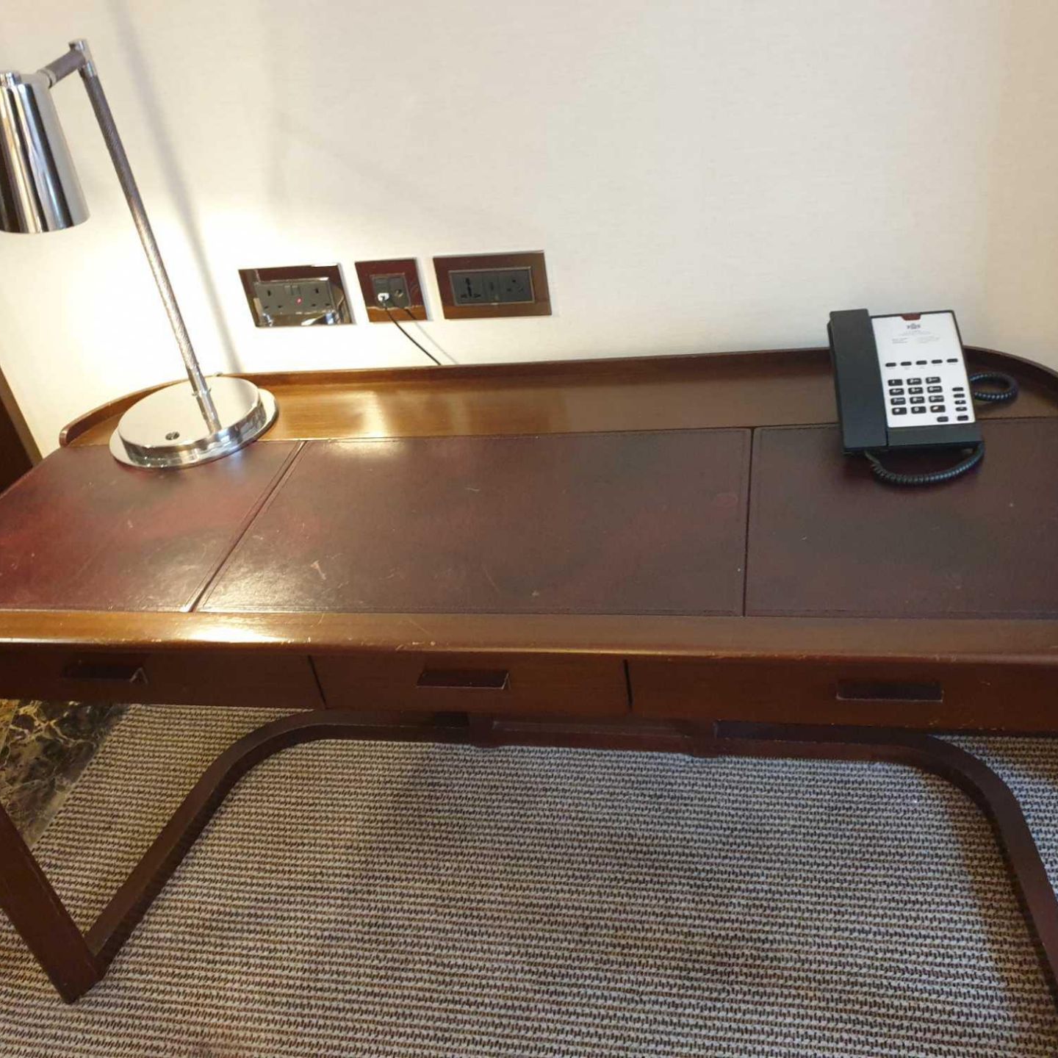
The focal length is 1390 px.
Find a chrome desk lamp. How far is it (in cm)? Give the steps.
Pixel: (59, 206)
Endpoints: (4, 75), (216, 456)
Size in pixels = √((216 - 4)² + (456 - 75)²) = 436 px
Actual size ≈ 47.9 cm
Distance from the camera = focal length · actual size / size in pixels = 1390 · 47.9 / 436 = 152.7 cm
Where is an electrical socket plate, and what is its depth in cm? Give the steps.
Pixel: (494, 285)
Endpoints: (437, 283), (547, 286)
Size in pixels = √((547 - 437)² + (286 - 283)²) = 110 px
Actual size ≈ 14.7 cm
Distance from the camera = focal length · actual size / size in pixels = 1390 · 14.7 / 110 = 185.8 cm
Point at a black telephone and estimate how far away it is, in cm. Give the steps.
Pixel: (907, 389)
Endpoints: (839, 312), (975, 466)
Size in pixels = √((975 - 839)² + (466 - 312)²) = 205 px
Actual size ≈ 23.7 cm
Distance from the camera = focal length · actual size / size in pixels = 1390 · 23.7 / 205 = 160.7 cm
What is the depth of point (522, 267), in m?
1.84
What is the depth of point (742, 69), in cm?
165.8
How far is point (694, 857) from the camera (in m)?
1.89
